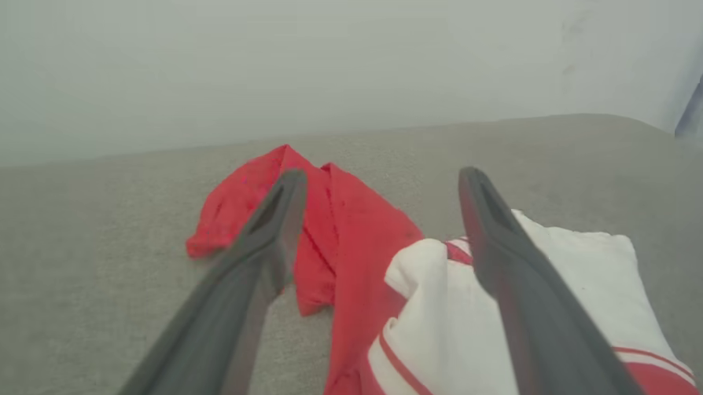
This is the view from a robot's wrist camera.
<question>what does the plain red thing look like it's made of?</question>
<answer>Soft, thin fabric</answer>
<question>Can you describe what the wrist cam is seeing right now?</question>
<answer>Two crumpled pieces of cloth, one plain red and one white with red stripes, are lying on a flat grey surface. A pale wall is behind them, and two dark gripper fingers reach in from the bottom of the frame.</answer>
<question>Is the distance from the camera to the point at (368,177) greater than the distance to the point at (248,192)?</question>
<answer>Yep.</answer>
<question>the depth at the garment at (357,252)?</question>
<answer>Close to 9.0 inches.</answer>
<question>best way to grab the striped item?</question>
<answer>Pinch a raised fold and lift</answer>
